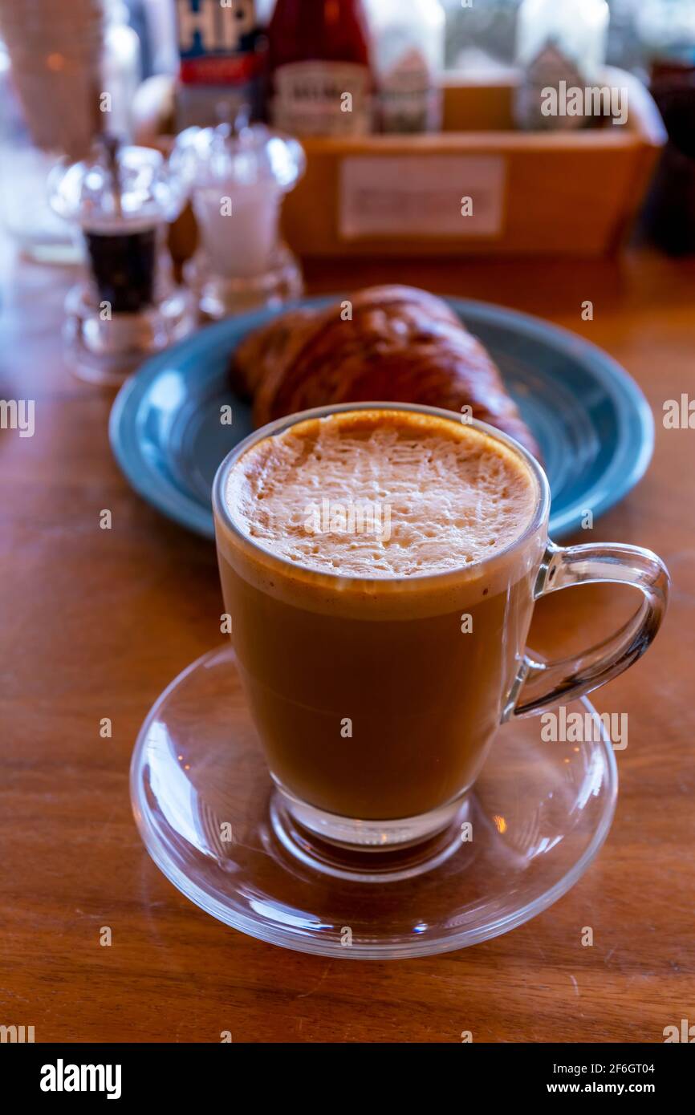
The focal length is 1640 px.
Grasp planning: width of the glass coffee mug at pixel (408, 660)?
116mm

Would you mind estimating how wide the glass saucer at pixel (335, 889) is?
132mm

Could you tell me how long the glass pepper grinder at pixel (120, 259) is in the real world?
102mm

